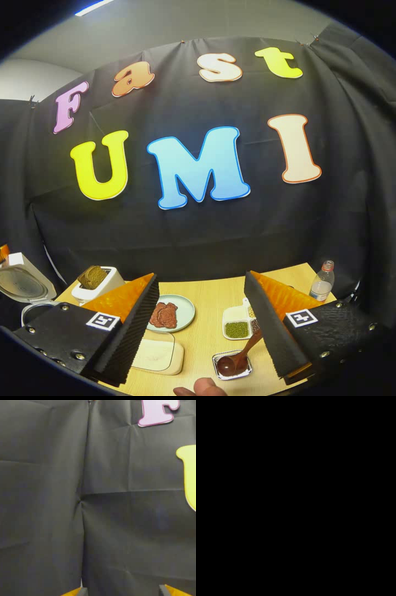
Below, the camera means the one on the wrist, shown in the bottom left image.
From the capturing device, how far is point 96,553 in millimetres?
809

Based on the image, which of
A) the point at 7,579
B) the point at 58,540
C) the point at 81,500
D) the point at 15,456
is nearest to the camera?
the point at 7,579

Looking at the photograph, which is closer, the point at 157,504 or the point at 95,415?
the point at 157,504

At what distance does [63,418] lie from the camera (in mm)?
843

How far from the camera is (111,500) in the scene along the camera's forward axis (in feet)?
2.566

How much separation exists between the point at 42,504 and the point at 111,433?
0.556 m

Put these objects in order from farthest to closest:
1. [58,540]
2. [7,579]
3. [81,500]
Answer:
[81,500], [58,540], [7,579]

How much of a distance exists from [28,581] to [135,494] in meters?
0.654

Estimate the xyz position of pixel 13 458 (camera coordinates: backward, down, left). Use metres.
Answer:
(-0.644, -0.206, 0.371)

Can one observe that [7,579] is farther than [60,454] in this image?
No

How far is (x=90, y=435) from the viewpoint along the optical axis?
948 mm

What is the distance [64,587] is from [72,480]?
630mm

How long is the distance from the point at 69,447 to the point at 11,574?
755 mm

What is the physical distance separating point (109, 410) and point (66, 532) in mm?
859

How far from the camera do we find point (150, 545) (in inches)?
24.91

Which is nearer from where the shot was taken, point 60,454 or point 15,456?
point 15,456

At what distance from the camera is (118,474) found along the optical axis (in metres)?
0.777

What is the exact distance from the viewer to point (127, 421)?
31.70 inches

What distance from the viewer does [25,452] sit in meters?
0.686

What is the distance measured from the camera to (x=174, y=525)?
1.892 ft

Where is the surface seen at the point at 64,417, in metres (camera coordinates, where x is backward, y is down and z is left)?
(-0.851, -0.533, 0.207)

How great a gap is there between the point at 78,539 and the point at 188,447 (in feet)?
2.356

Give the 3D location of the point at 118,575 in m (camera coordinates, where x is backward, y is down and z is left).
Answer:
(-0.712, 0.427, -0.094)
